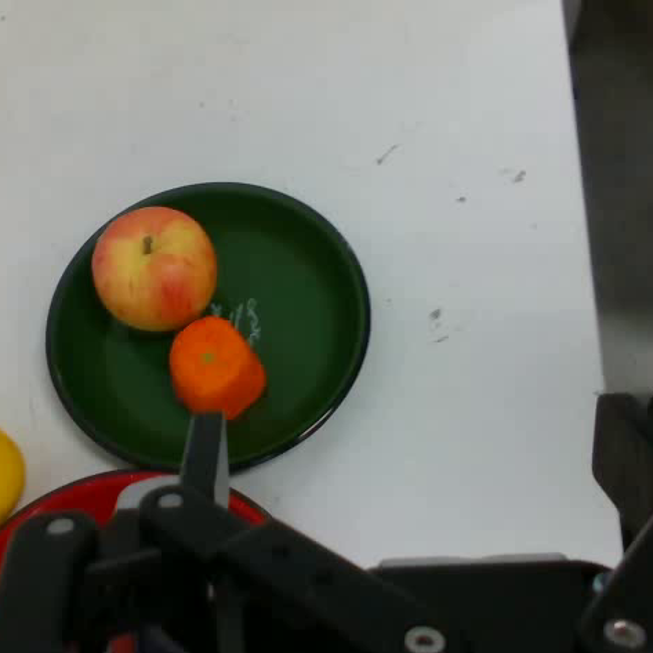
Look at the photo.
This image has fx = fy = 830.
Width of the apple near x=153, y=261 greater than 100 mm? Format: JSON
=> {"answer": false}
